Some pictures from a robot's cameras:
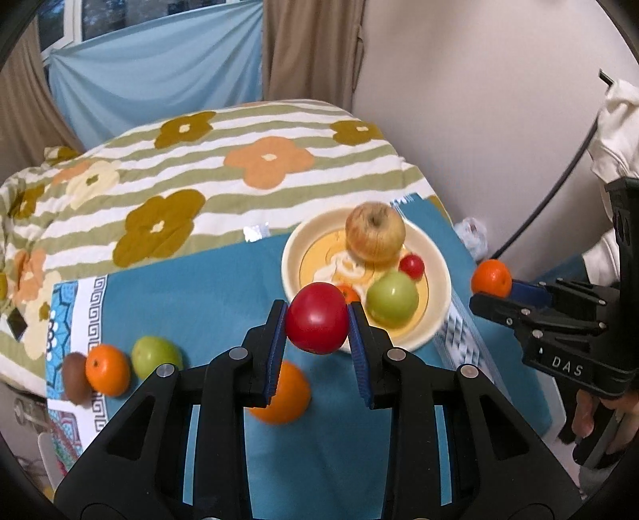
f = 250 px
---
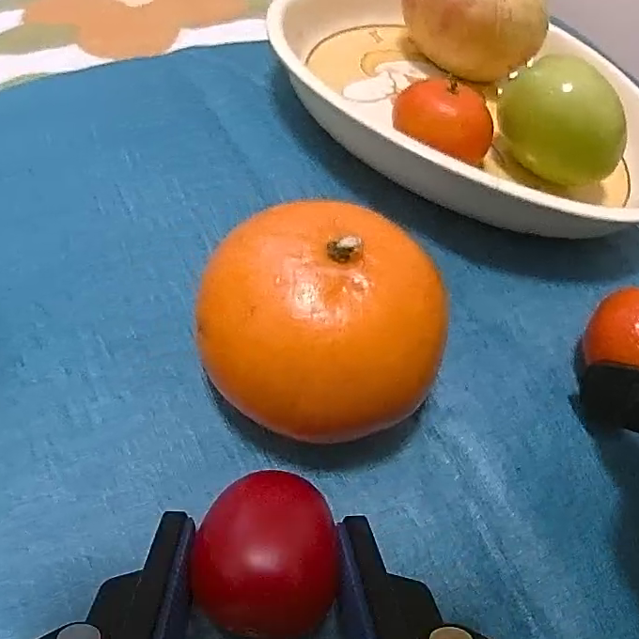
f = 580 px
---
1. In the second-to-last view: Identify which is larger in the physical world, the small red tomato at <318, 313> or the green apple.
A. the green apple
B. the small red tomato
A. the green apple
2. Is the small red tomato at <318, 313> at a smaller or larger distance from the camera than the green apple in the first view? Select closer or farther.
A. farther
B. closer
B. closer
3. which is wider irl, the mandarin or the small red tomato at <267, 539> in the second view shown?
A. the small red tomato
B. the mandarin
B. the mandarin
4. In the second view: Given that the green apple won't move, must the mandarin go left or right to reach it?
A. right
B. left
A. right
